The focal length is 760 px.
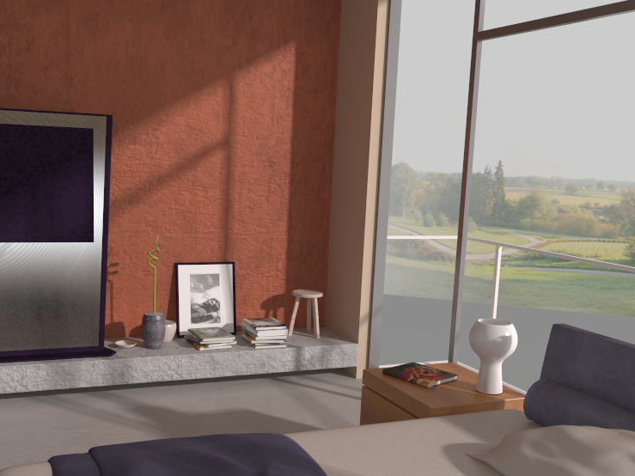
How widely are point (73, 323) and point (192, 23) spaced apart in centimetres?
228

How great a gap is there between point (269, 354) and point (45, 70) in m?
2.47

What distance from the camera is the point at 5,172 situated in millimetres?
4675

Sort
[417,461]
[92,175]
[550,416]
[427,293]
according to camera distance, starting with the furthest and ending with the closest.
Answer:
[427,293] > [92,175] > [550,416] > [417,461]

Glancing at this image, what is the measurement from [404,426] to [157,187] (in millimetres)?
3065

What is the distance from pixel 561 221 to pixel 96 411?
18704 millimetres

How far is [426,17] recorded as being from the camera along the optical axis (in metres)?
21.9

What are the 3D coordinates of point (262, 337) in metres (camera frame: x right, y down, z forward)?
(-0.39, 0.71, 5.41)

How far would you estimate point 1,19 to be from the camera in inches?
195

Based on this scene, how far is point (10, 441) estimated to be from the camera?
415cm

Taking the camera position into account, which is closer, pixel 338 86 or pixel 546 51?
pixel 338 86

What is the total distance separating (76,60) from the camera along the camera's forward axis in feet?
17.0

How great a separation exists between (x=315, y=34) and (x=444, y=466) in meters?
4.00

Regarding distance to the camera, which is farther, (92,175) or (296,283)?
(296,283)

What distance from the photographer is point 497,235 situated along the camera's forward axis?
72.0 ft

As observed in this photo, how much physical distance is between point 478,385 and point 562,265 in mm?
18927

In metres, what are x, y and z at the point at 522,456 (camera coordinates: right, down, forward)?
(0.70, 0.74, 2.58)

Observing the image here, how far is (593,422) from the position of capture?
2876 mm

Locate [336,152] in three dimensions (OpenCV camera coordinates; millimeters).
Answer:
(147, -671, 6031)

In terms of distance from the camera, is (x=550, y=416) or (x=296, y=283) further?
(x=296, y=283)

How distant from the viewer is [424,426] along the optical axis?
10.2 feet

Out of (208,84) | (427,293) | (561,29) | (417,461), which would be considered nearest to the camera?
(417,461)

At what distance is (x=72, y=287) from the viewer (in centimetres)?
488
